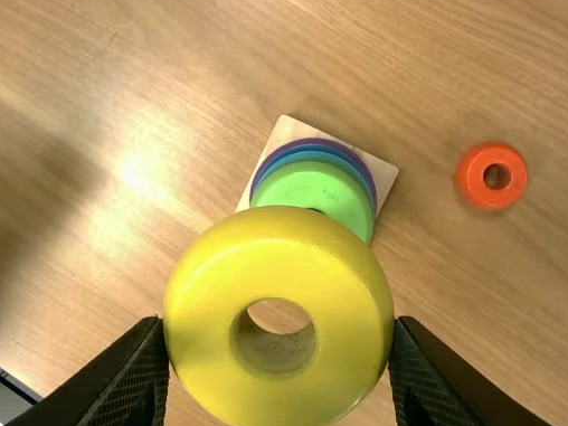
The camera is 30 cm above the table.
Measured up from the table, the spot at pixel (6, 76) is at 0 cm.
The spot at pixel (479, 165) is 2 cm above the table.
